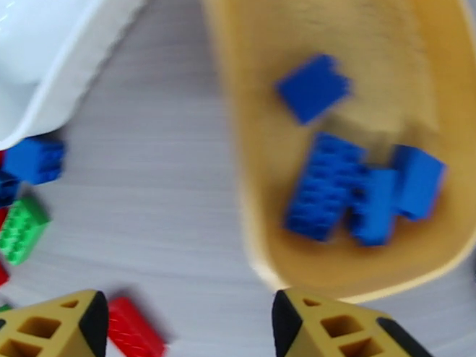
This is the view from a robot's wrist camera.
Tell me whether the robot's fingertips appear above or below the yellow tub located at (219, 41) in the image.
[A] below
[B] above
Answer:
A
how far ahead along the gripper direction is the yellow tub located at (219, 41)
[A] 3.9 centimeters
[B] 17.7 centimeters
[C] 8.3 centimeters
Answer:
C
